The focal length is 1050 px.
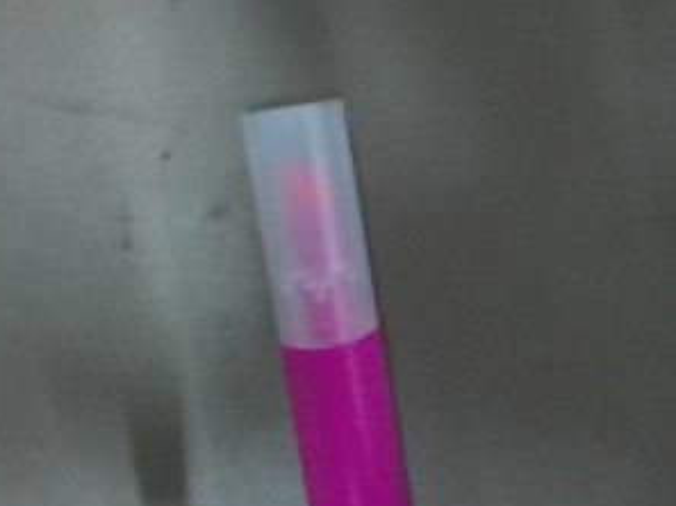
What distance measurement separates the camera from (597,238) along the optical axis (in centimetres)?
16.5

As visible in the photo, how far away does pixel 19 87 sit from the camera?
16.2cm

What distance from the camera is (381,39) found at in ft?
0.53

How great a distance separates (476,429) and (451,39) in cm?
6.2

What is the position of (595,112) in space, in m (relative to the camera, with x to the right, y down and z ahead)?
(0.040, -0.022, 0.161)

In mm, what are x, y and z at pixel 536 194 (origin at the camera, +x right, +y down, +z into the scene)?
(31, -9, 164)

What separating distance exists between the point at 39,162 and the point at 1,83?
0.01 meters

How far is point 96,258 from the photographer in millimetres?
167

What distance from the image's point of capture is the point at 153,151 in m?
0.16

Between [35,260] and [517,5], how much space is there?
0.09 meters

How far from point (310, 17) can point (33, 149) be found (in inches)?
1.87

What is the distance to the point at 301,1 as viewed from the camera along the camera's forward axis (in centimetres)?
15.9

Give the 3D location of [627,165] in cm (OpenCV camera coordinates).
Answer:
(4.5, -1.4, 16.3)

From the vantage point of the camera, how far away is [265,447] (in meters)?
0.17

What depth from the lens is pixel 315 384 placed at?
16.1 centimetres

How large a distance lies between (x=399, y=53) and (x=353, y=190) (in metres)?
0.02

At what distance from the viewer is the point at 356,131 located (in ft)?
0.53

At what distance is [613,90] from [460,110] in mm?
24
